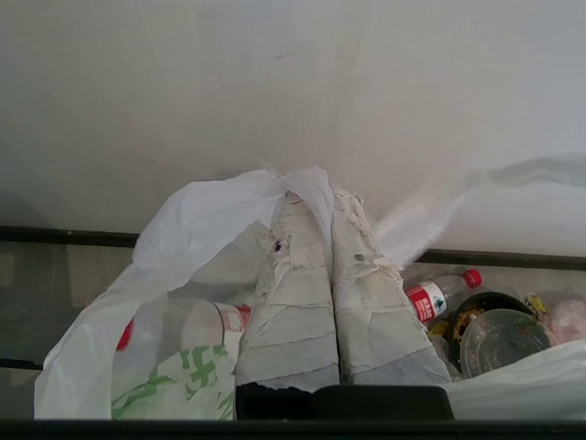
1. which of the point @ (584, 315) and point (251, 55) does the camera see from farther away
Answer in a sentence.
Looking at the point @ (584, 315) and point (251, 55), the one further back is the point @ (584, 315).
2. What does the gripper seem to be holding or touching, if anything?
A thin white plastic bag
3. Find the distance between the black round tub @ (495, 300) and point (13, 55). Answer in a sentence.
The distance separating the black round tub @ (495, 300) and point (13, 55) is roughly 29 in.
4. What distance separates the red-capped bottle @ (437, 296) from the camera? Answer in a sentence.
From the viewpoint of this photo, the red-capped bottle @ (437, 296) is 27 in away.
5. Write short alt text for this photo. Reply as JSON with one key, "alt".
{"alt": "Two tape-wrapped gripper fingers over plastic bags, bottles and food containers beside a pale wall"}
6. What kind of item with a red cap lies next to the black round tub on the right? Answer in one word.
Bottle
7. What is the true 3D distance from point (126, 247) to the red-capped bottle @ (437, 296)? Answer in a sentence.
From point (126, 247) to the red-capped bottle @ (437, 296) it is 22 in.
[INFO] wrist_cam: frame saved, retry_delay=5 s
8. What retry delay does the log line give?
The log line gives a retry delay of 5 s.
